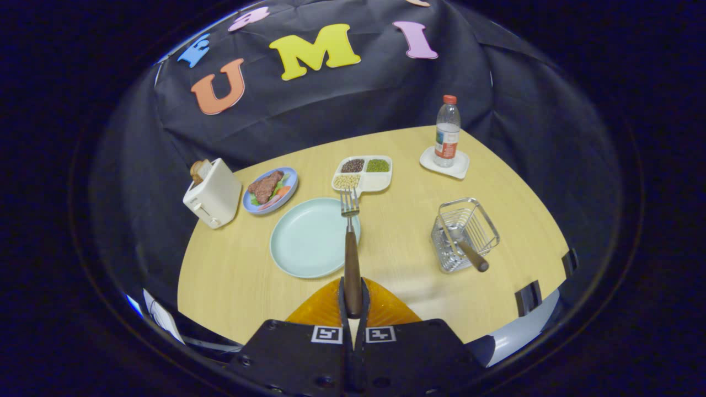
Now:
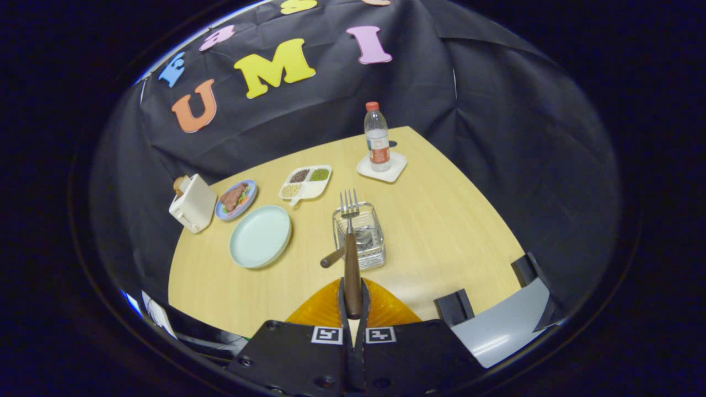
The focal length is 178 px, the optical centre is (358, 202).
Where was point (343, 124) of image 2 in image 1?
[386, 115]
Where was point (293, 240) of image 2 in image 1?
[363, 239]
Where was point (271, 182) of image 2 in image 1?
[314, 171]
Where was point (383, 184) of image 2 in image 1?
[451, 180]
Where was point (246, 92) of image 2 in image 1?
[282, 74]
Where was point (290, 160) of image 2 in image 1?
[332, 149]
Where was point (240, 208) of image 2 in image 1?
[279, 200]
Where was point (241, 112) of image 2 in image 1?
[274, 94]
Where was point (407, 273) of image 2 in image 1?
[493, 270]
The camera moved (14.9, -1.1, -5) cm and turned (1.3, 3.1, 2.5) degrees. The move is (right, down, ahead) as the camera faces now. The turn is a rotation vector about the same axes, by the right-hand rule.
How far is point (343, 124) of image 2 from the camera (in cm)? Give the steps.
In image 1: (386, 115)
Lens distortion: too large to triangulate
Estimated depth ~ 81.2 cm
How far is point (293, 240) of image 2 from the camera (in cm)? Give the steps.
In image 1: (363, 239)
Lens distortion: too large to triangulate
Estimated depth ~ 39.8 cm
